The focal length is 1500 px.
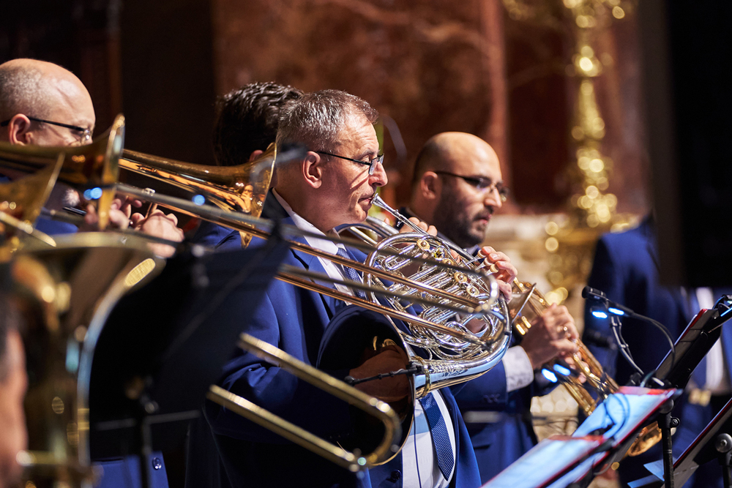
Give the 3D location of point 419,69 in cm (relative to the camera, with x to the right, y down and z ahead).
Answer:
(41, -132, 1137)

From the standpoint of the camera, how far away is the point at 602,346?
5352 mm

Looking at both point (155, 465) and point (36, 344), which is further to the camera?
point (155, 465)

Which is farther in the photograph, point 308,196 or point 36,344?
point 308,196

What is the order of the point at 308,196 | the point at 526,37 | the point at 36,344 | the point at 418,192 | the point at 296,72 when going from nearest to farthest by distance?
the point at 36,344, the point at 308,196, the point at 418,192, the point at 296,72, the point at 526,37

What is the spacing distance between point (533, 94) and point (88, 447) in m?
10.3

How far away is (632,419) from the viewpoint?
368cm

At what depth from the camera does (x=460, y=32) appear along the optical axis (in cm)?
1148

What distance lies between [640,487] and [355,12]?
6.78 m

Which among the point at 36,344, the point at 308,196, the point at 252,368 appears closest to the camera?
the point at 36,344

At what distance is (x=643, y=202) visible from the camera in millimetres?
13078

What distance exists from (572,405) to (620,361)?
3503 mm

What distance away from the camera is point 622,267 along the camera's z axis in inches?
289

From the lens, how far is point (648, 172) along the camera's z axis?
3.72m

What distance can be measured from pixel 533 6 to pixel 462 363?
8244 millimetres

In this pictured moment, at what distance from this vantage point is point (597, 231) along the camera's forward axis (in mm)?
11625

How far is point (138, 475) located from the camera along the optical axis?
15.0 feet

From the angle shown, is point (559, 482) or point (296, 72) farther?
point (296, 72)

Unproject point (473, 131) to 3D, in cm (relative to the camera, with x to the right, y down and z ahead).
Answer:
(83, -87, 1155)

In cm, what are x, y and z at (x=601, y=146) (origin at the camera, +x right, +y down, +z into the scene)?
(205, -85, 1308)

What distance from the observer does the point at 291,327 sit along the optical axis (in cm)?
464

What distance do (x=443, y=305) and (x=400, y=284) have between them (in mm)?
1995

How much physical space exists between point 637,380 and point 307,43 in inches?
239
